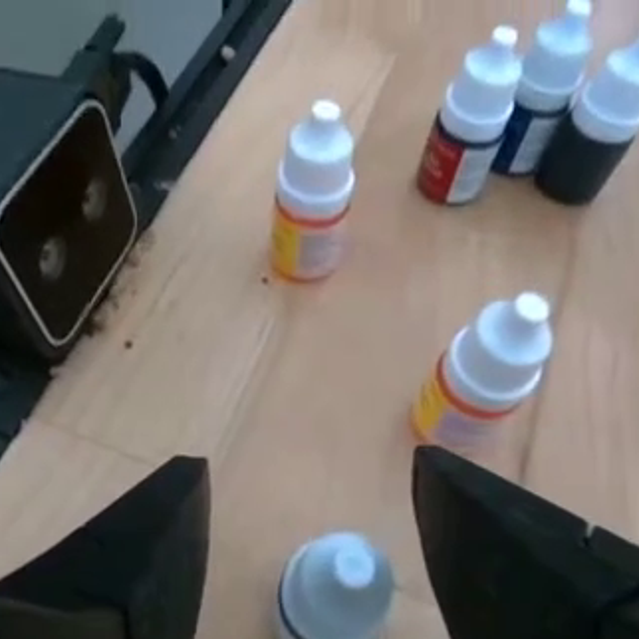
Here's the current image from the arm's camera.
Prompt: Up or down, going by the wrist camera, to point the end effector at the tiny white-capped bottle at <316, 167>?
[a] up
[b] down
Response: [a]

Prompt: Please tell me the depth of the small white-capped bottle at <489, 370> as seen from the camera.
[a] 19.7 centimetres
[b] 12.1 centimetres
[c] 7.4 centimetres
Response: [b]

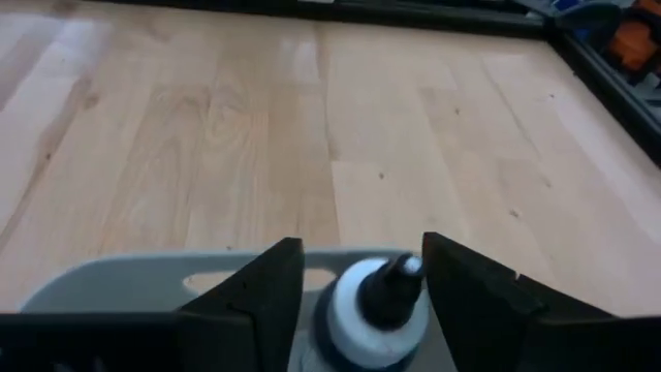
Prompt: Up or down, going by the wrist camera, to point the end effector at the black frame rail?
[a] down
[b] up
Response: [b]

Prompt: Please tell me the depth of the black frame rail as seen from the camera.
[a] 19.2 centimetres
[b] 57.5 centimetres
[c] 39.9 centimetres
[d] 27.7 centimetres
Response: [c]

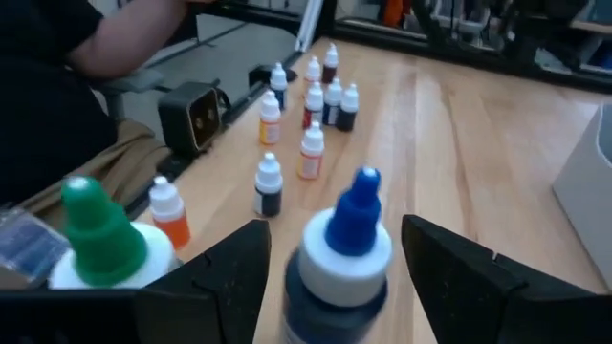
Prompt: Please tell me the depth of the blue-tipped bottle at <338, 263> as seen from the camera.
[a] 2.1 centimetres
[b] 8.6 centimetres
[c] 4.3 centimetres
[d] 17.5 centimetres
Response: [b]

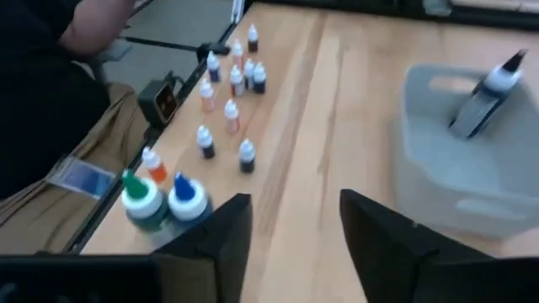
Prompt: Please tell me the depth of the black-tipped bottle at <491, 92> as seen from the camera.
[a] 31.6 centimetres
[b] 130.8 centimetres
[c] 15.5 centimetres
[d] 64.2 centimetres
Response: [a]

